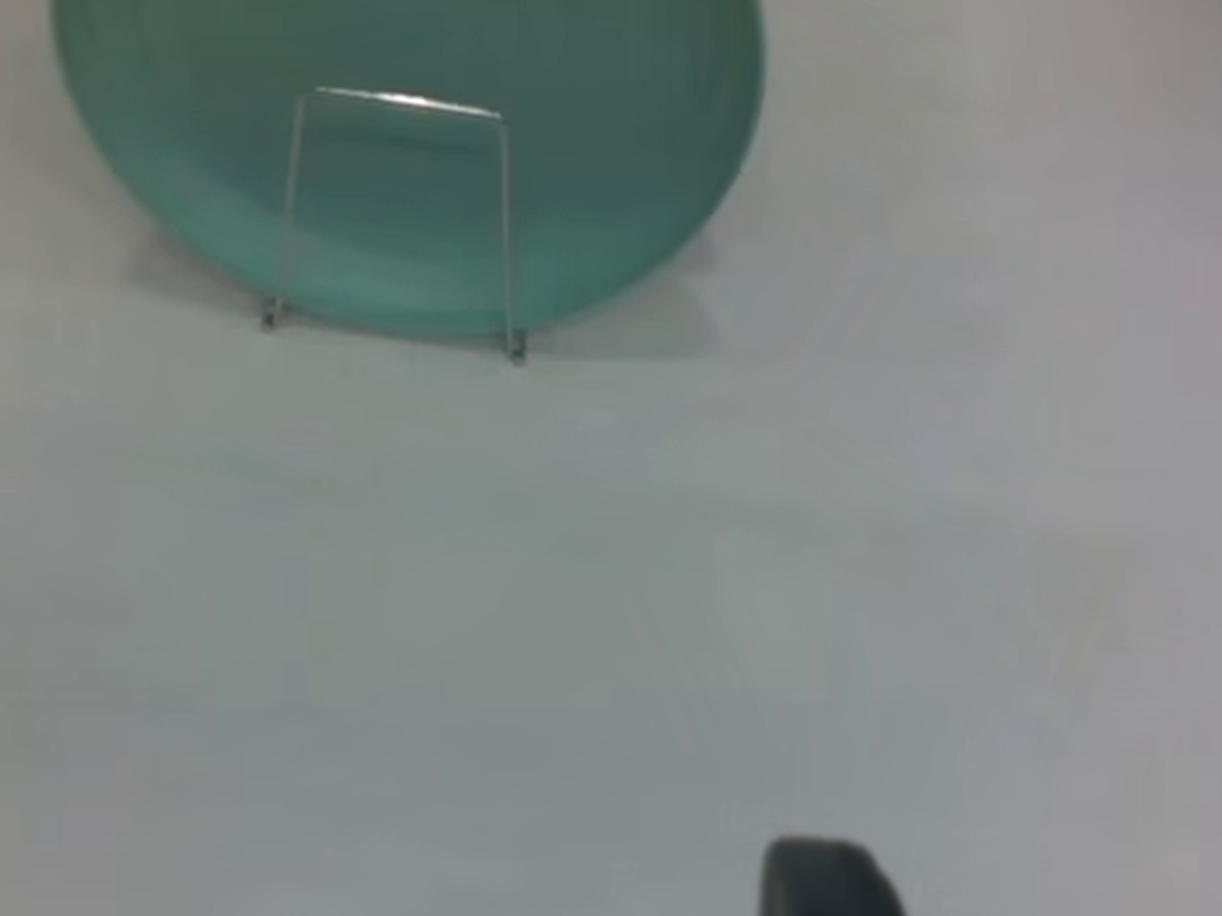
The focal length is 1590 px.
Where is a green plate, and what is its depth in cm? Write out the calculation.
Position in the image: (391, 11)
Endpoints: (92, 141), (752, 141)
Span in pixels = 752 - 92 = 660 px
Actual span ~ 20.8 cm
Distance from the camera = focal length * actual span / span in pixels = 1590 * 20.8 / 660 = 50.1 cm
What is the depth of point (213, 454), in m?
0.51
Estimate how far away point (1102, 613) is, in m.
0.50
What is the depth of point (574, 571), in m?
0.49
